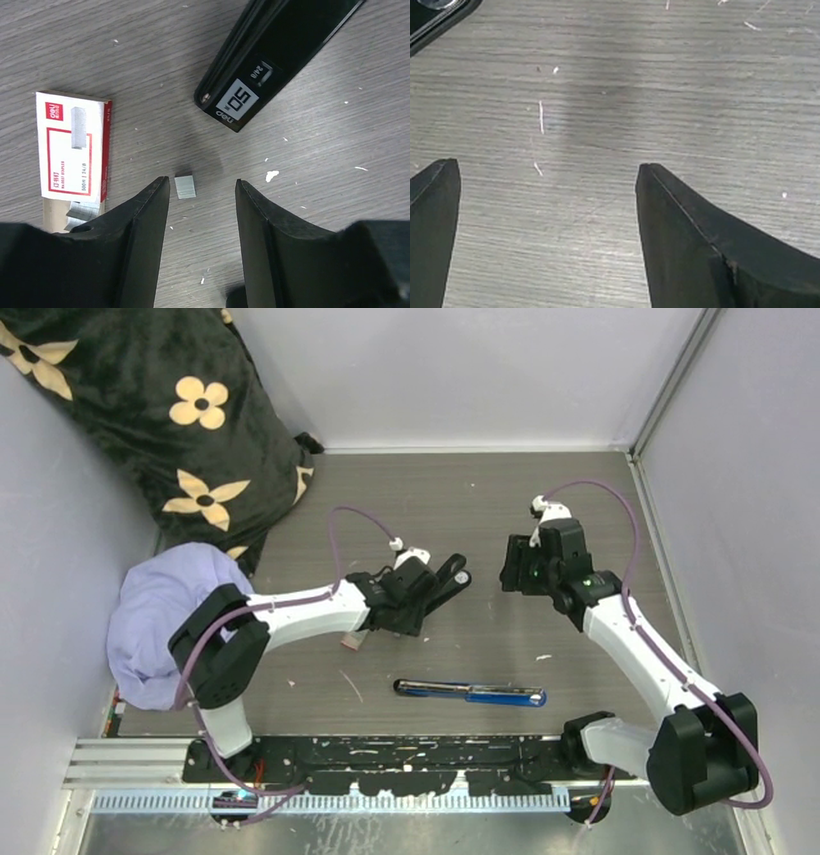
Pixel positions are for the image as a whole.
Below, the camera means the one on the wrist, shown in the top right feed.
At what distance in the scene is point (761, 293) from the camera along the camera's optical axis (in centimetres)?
6.6

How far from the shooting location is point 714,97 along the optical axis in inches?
10.40

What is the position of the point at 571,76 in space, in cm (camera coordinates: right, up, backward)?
(-2.2, 3.9, -26.9)

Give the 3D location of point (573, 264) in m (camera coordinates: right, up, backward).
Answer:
(-0.022, -0.056, -0.282)

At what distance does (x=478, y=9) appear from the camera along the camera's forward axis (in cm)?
26.8

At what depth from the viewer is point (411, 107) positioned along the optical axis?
278 millimetres

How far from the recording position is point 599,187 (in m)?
0.275

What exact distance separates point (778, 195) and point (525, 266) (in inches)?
5.13

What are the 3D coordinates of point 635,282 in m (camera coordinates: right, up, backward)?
(0.010, -0.064, -0.280)

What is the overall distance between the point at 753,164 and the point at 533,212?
111mm

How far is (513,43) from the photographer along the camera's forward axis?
10.58 inches

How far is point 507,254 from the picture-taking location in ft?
0.934

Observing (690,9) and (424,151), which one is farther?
(424,151)

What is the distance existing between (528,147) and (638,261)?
0.080 m

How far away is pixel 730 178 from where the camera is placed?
269 mm

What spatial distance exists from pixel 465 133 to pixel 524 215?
0.173 ft

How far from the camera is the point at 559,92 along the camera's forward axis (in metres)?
0.270

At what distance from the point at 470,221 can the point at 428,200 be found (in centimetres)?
17.5

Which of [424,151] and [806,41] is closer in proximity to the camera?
[806,41]

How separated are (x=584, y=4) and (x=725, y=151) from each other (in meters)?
0.098

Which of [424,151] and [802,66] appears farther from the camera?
[424,151]
